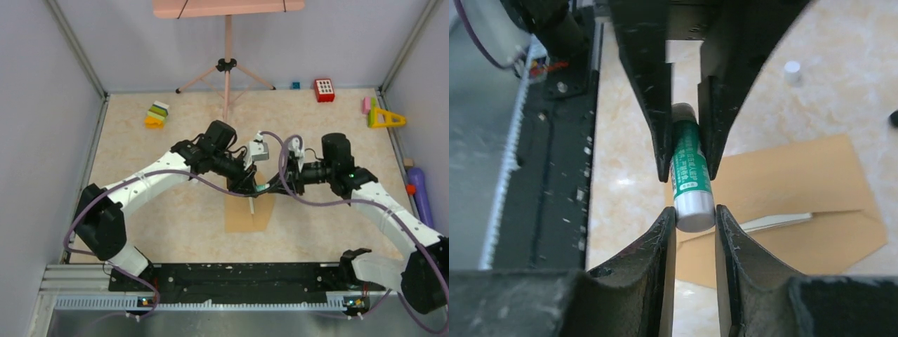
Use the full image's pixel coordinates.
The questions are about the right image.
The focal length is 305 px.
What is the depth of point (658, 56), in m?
0.110
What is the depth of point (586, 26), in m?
0.507
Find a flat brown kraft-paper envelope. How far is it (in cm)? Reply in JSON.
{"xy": [821, 176], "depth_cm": 33.2}
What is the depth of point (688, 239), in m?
0.327
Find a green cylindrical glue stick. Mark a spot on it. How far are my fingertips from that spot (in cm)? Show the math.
Where the fingertips would meet: at (697, 212), depth ~ 14.9 cm
Green cylindrical glue stick: at (690, 156), depth ~ 15.2 cm
Ahead = object depth - fingertip depth = 15.2 - 14.9 = 0.3 cm
Right of the fingertips ~ -0.3 cm
Down from the fingertips ~ -2.8 cm
Straight-line distance = sqrt(ahead**2 + right**2 + down**2) = sqrt(0.3**2 + (-0.3)**2 + (-2.8)**2) = 2.8 cm
